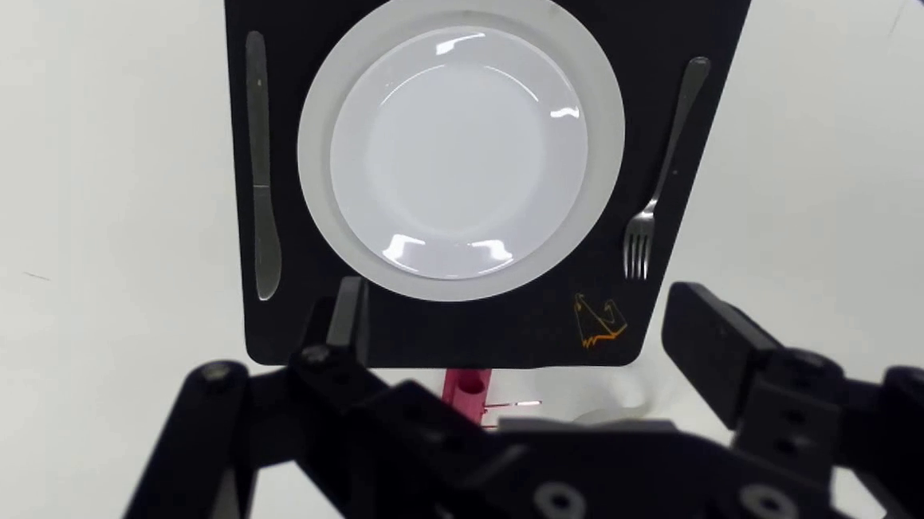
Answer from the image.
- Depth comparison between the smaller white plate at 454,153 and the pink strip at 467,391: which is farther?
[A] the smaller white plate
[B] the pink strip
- [B]
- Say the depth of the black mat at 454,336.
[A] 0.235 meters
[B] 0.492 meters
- [B]
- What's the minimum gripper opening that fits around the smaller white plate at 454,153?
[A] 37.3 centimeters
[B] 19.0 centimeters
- [B]
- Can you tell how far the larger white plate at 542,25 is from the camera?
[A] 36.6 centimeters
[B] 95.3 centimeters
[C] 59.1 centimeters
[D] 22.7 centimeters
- [A]
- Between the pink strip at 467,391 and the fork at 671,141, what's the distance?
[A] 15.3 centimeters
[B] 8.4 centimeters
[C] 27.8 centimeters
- [C]
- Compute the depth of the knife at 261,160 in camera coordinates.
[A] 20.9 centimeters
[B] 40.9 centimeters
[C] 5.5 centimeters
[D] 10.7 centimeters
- [B]
